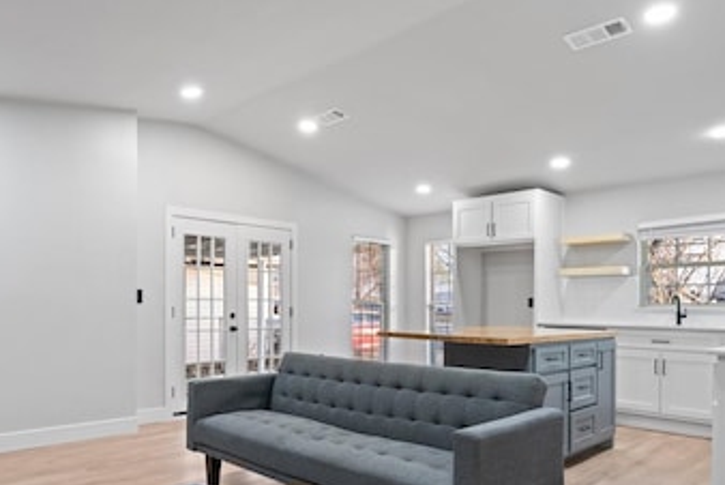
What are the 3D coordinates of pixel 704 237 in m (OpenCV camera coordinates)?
(3.13, 0.00, 5.95)

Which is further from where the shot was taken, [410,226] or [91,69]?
[410,226]

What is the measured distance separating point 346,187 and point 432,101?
2.34m

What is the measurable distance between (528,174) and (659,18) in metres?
2.56

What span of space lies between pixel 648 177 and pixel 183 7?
4727mm

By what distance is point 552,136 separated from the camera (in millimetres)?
5560

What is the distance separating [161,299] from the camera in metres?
5.41

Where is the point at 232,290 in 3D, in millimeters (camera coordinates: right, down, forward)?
(-1388, 529, 6043)

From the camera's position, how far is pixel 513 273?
733 centimetres

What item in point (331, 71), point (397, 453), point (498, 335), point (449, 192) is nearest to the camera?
point (397, 453)

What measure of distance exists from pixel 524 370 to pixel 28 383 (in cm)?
366

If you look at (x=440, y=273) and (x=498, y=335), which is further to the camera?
(x=440, y=273)

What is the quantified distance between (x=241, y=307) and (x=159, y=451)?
6.99ft

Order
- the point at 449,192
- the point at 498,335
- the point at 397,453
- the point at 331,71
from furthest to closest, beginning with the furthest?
the point at 449,192, the point at 331,71, the point at 498,335, the point at 397,453

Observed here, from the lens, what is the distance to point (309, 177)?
7020 millimetres

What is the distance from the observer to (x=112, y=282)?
478 cm

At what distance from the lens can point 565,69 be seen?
4.56 meters

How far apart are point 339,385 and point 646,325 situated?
141 inches

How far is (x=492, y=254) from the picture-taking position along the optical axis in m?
7.52

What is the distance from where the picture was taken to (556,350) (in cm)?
413

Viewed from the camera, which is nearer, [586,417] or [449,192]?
[586,417]

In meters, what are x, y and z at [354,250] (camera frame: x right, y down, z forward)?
(-0.14, 0.14, 7.61)

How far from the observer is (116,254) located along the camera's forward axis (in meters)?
4.83
